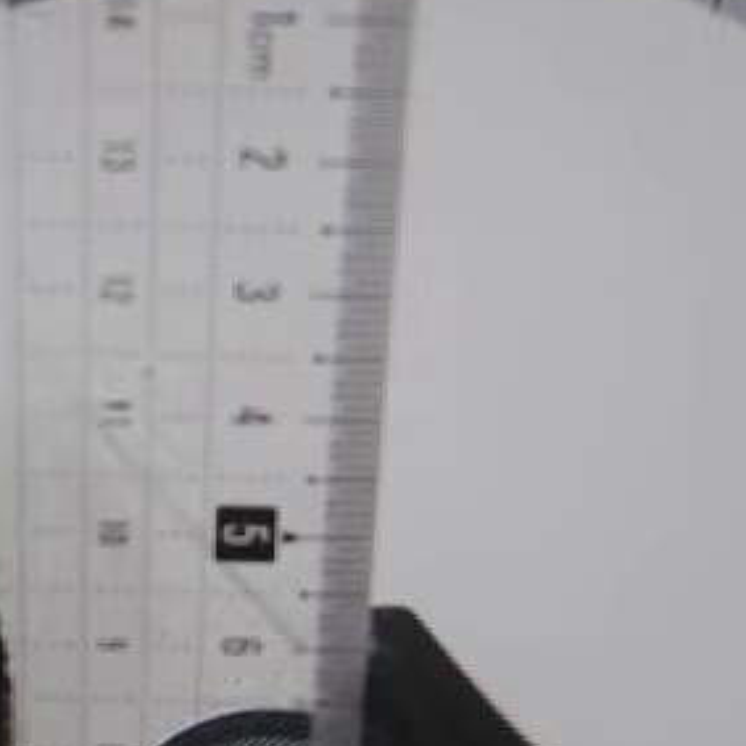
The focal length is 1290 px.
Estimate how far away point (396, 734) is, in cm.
9.3
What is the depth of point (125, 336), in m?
0.10
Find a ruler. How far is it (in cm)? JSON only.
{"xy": [209, 101], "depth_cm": 9.2}
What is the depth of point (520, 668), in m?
0.44
